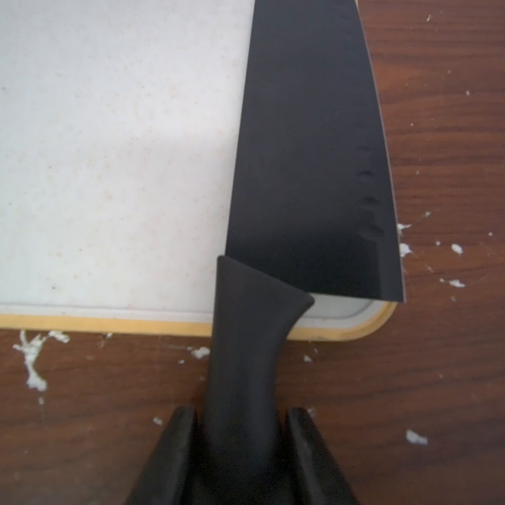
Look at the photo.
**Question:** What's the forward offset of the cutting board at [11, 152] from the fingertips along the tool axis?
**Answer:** ~7.3 cm

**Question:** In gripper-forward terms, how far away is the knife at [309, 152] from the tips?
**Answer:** ~6.9 cm

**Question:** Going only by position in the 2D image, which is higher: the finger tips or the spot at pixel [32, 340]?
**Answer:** the spot at pixel [32, 340]

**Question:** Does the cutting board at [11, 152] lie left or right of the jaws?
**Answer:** left

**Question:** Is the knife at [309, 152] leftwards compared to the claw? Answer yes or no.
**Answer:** no

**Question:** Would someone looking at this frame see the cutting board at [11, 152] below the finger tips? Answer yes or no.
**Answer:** no

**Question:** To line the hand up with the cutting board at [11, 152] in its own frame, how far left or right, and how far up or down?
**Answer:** left by 10.2 cm, up by 6.8 cm

